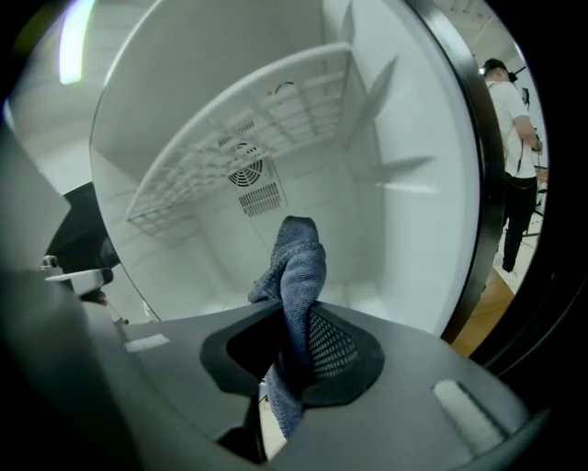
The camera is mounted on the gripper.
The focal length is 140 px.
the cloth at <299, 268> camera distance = 101 mm
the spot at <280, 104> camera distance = 86 mm
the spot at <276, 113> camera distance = 99 mm
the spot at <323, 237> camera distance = 274 mm
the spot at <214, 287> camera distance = 308 mm
